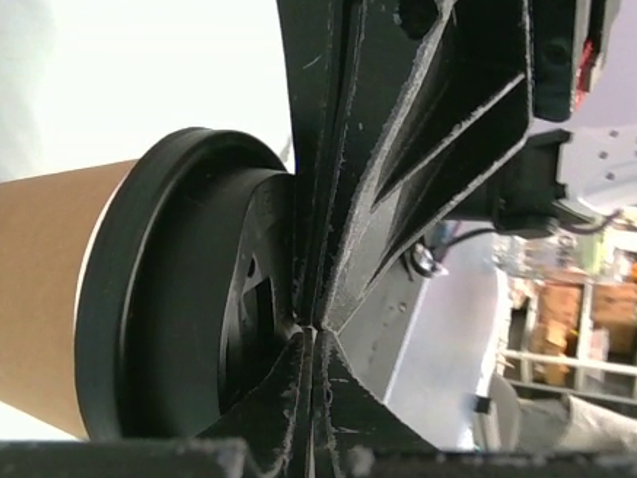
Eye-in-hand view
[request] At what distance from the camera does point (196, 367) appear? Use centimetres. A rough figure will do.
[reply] 10
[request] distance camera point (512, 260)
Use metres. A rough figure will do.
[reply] 0.94
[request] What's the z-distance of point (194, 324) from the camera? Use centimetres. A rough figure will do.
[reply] 10
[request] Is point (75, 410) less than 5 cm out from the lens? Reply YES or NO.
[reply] NO
